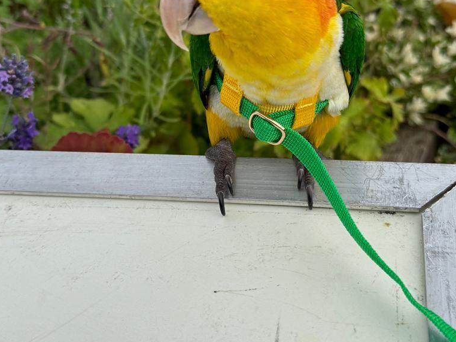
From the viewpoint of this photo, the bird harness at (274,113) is 42.2 centimeters away.
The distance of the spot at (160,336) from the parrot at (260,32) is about 14.6 centimeters.
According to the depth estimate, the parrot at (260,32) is 38.4 centimeters from the camera.
